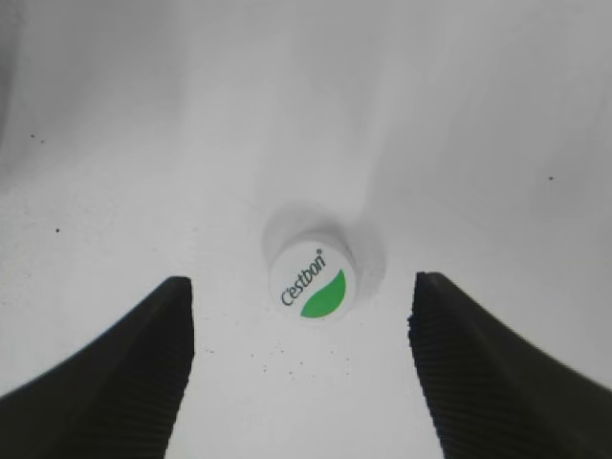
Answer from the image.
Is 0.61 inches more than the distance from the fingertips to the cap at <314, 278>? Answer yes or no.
No.

